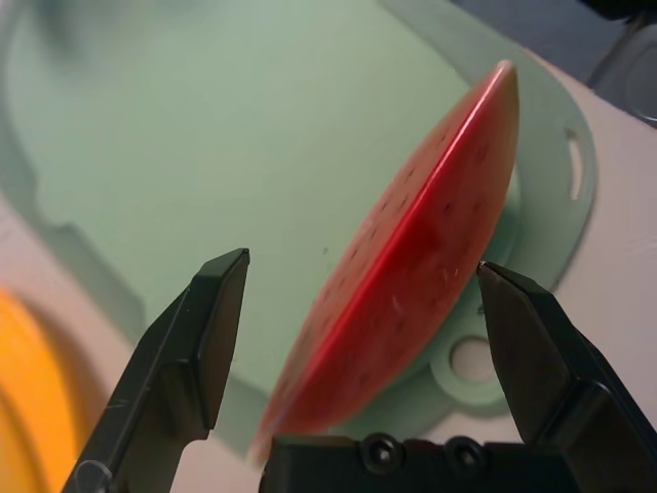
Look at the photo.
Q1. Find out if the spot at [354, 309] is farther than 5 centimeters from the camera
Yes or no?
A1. yes

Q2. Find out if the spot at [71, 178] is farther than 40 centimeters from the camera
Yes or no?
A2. no

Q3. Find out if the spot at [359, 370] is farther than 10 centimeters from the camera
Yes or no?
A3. yes

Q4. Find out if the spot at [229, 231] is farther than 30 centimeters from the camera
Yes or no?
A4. no

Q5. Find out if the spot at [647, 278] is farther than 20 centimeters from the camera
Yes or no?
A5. no

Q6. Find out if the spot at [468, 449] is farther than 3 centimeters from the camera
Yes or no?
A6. yes

